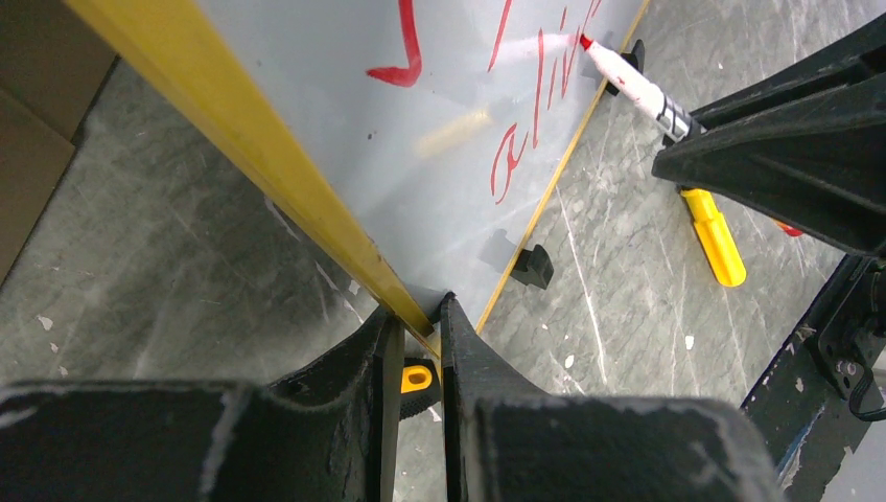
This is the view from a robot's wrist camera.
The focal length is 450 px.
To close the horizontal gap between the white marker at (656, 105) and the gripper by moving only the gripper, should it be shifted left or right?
right
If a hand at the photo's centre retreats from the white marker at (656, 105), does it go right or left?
left
